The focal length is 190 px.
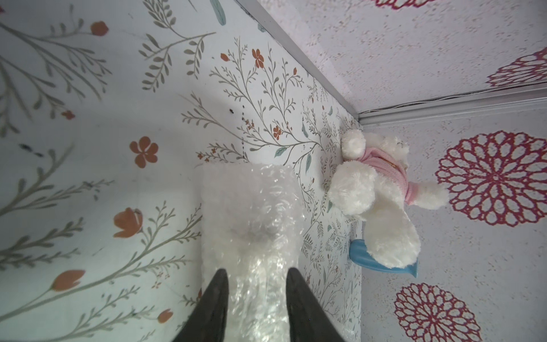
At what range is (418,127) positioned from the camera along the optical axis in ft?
1.807

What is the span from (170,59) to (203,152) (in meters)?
0.061

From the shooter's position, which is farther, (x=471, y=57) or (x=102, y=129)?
(x=471, y=57)

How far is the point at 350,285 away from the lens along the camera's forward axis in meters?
0.463

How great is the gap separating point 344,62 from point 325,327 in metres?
0.379

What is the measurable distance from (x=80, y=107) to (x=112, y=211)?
50mm

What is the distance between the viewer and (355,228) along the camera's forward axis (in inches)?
19.21

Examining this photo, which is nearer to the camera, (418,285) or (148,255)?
(148,255)

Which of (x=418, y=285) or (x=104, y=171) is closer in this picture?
(x=104, y=171)

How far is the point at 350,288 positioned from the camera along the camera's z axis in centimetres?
46.3

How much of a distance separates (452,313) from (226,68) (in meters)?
0.756

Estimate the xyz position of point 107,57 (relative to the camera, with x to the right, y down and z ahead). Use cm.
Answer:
(-8.0, -5.5, 10.0)

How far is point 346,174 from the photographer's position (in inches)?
11.45

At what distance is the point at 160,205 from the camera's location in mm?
119

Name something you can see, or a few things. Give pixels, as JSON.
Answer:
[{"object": "roll", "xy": [251, 207]}]

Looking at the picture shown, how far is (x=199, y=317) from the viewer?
0.213 feet

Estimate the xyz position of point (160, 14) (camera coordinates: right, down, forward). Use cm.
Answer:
(-6.2, -9.1, 12.0)

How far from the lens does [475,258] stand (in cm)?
47.2
